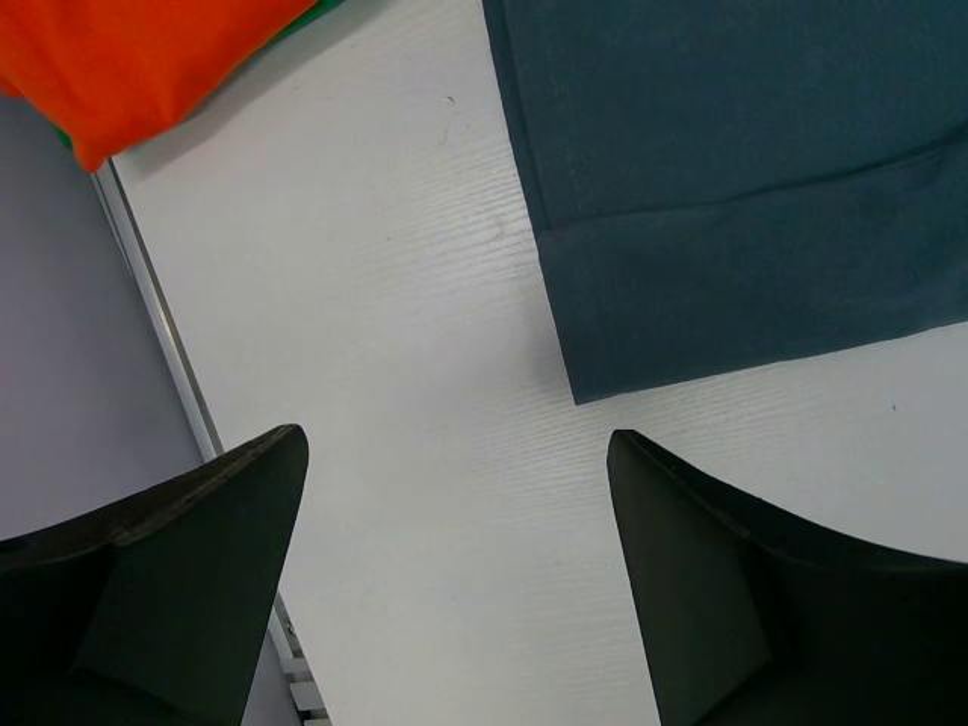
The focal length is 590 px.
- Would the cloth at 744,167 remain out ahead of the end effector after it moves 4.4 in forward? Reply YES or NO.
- YES
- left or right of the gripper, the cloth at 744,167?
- My answer: right.
